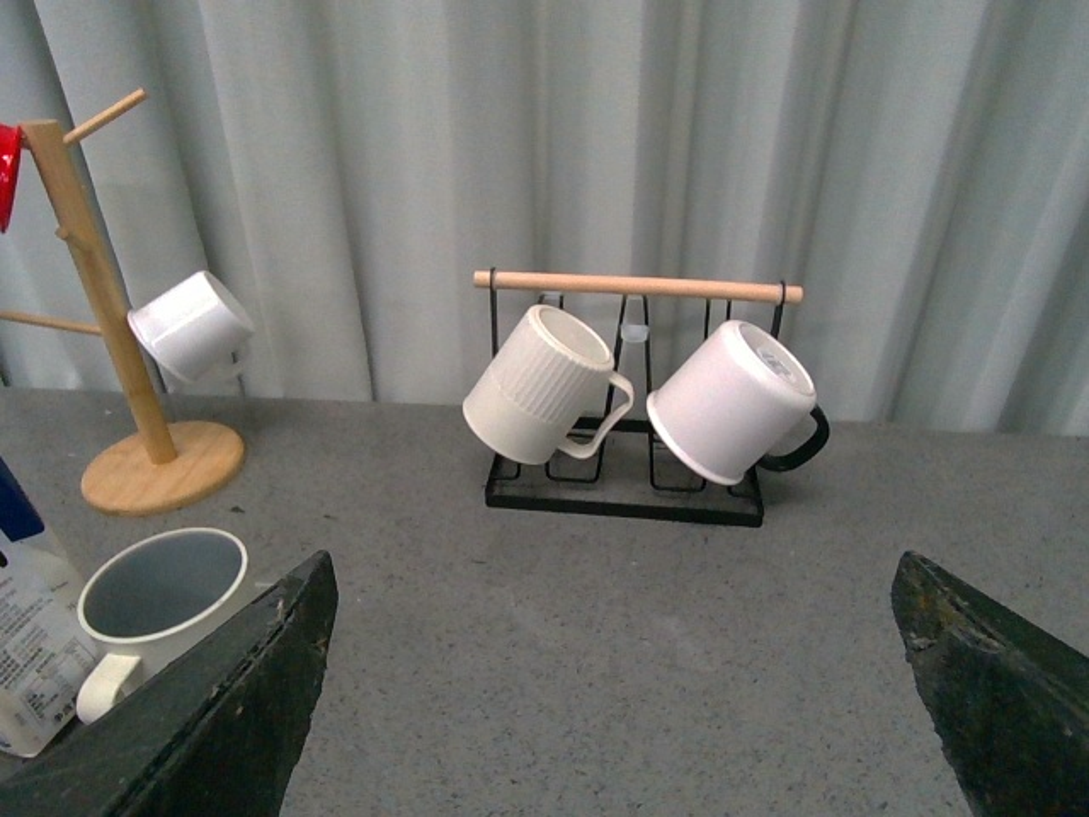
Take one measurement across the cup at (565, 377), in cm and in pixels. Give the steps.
Real span ≈ 11.4 cm
Opposite edges: (509, 457), (596, 334)
Span in the image = √((596 - 509)² + (457 - 334)²) = 151 px
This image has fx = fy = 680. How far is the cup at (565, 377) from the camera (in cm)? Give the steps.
Depth = focal length × real span / span in the image = 680 × 11.4 / 151 = 51.3 cm
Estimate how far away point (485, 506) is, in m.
0.562
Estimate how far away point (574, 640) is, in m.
0.441
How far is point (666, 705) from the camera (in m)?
0.399
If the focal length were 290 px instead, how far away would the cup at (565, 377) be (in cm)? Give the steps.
Depth = focal length × real span / span in the image = 290 × 11.4 / 151 = 21.9 cm
